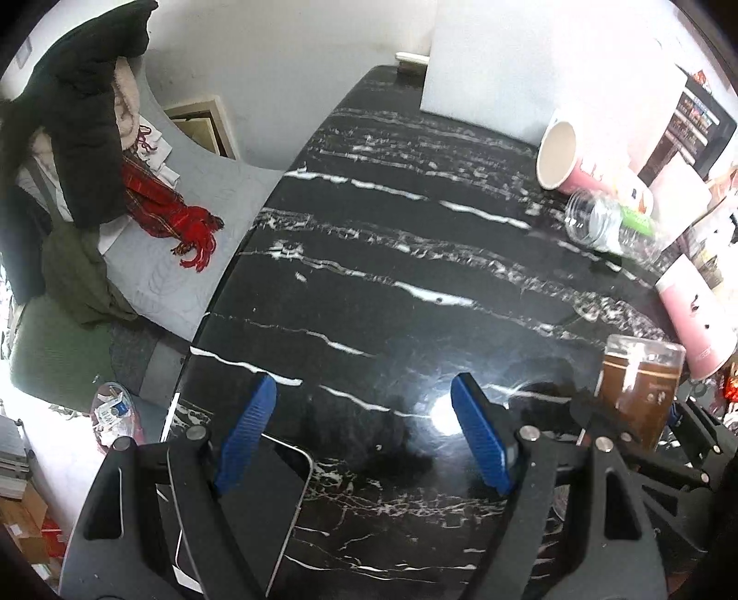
> From where the camera sits, does the spot at pixel (478, 513) lie nearer than the spot at pixel (127, 259)? Reply YES or NO.
YES
> What's the distance from my viewpoint to the spot at pixel (282, 260)? Report lengths in millimetres. No need to be exact.
216 mm
> How far into the scene is the spot at pixel (511, 114), counting from the camera? Report lengths in millimetres. No need to be exact.
287 mm
> Guess how far the spot at pixel (437, 426) is from the lens. Report lengths in millimetres. No need to be exact.
163 mm
> Tell me the distance from the viewpoint to the spot at pixel (474, 449). Report lengths in millimetres. No need to be exact.
87 mm
> What distance separates the spot at pixel (205, 502) from the camera? Report lengths in millimetres. No need to be exact.
46 mm
